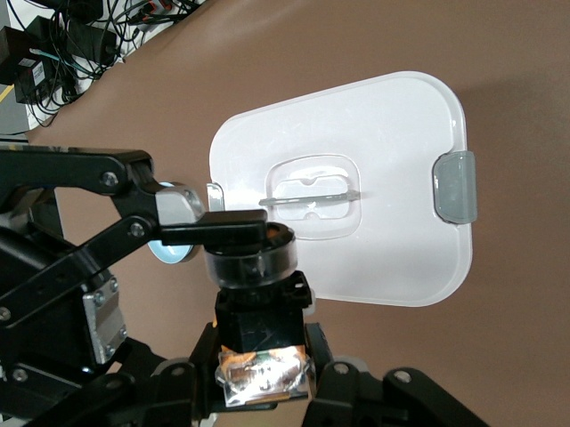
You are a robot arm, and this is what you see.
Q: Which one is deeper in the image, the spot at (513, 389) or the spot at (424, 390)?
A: The spot at (513, 389).
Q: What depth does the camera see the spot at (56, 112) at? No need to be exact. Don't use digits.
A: One hundred four centimetres.
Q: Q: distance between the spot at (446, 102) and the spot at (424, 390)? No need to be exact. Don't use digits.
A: Twenty-eight centimetres.
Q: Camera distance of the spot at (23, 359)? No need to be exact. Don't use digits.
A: Fifteen centimetres.
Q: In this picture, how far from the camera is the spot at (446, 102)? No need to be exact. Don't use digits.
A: Thirty-one centimetres.
